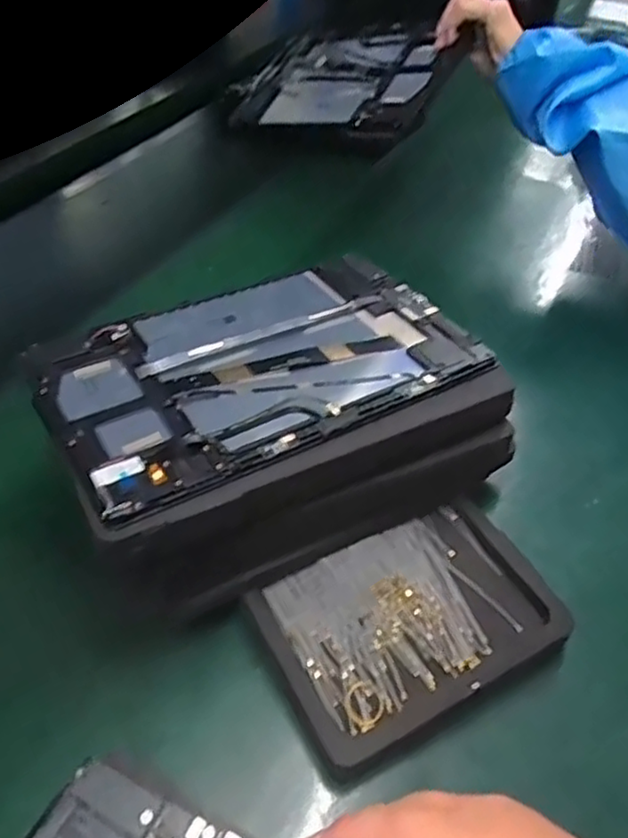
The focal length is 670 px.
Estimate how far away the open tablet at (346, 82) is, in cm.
70.2
